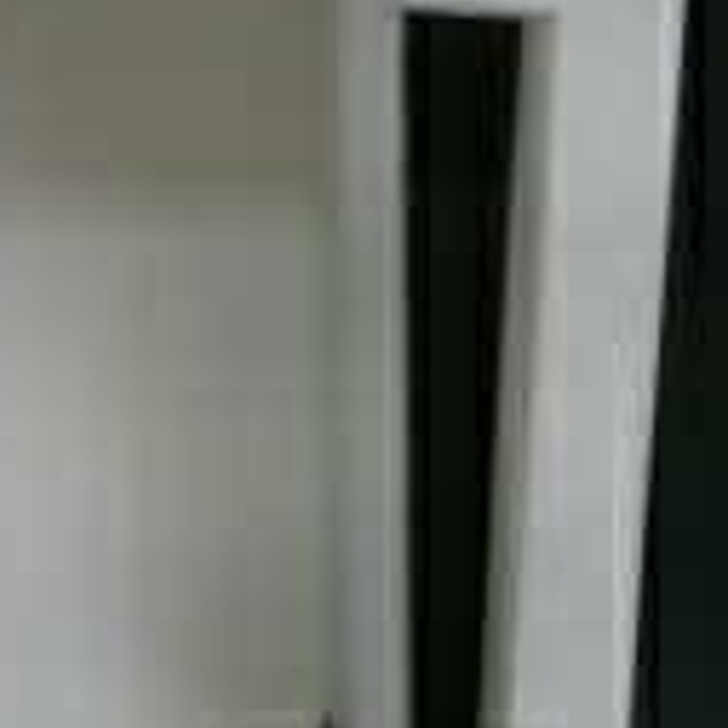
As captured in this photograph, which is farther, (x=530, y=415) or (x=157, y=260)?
(x=530, y=415)

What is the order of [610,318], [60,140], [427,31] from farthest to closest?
[427,31], [610,318], [60,140]

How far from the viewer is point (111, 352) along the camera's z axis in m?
0.131

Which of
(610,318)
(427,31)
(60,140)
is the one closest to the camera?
(60,140)

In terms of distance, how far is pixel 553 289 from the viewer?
6.04 inches

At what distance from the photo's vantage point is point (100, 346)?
0.429 feet

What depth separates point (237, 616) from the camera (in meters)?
0.137

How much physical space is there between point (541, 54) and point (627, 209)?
21mm

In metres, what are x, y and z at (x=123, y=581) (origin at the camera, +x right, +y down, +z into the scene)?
(-0.036, 0.018, 0.135)

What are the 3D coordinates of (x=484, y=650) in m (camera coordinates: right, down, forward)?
(0.025, 0.033, 0.191)

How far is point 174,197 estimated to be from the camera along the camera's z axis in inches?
5.11

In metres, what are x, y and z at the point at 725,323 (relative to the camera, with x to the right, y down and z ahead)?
(0.071, -0.005, 0.185)

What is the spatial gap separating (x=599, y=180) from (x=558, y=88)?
11 millimetres

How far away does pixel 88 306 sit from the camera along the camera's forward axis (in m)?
0.130

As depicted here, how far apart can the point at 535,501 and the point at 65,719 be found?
0.260 feet

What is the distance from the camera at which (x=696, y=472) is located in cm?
18.8

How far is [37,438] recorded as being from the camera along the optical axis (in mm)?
131

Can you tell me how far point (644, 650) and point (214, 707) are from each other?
0.316 ft

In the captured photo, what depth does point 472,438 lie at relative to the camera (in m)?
0.186

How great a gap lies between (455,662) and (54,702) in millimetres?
86

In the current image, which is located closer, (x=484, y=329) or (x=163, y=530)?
(x=163, y=530)

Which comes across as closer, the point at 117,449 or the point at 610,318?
the point at 117,449

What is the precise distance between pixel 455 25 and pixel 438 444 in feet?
0.155
